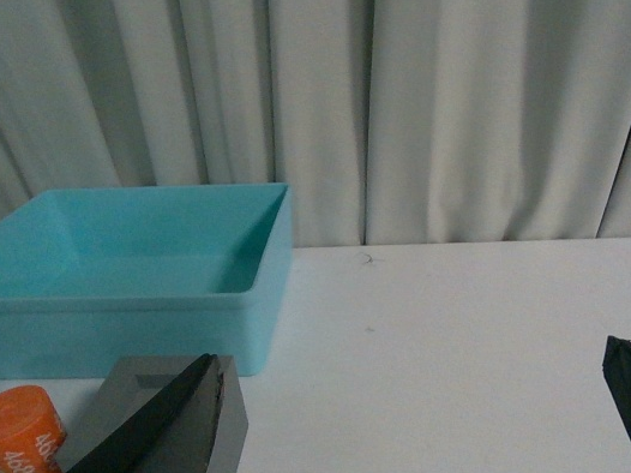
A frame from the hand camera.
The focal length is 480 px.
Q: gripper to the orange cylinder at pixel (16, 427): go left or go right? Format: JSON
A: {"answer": "left"}
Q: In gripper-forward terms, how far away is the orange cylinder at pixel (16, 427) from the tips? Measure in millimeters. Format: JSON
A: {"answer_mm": 140}
